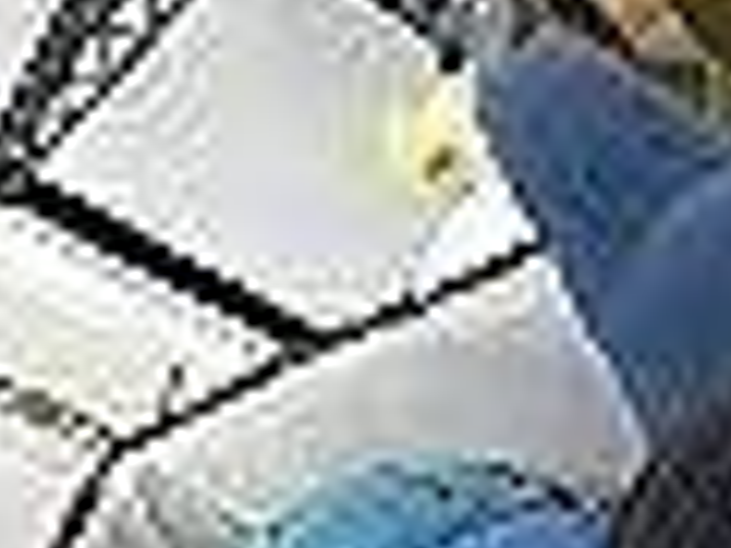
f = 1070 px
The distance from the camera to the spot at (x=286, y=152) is 1.34 m.
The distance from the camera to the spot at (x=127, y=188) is 1.53 m.
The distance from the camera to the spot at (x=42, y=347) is 3.03 m.
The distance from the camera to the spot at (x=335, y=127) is 1.28 m.
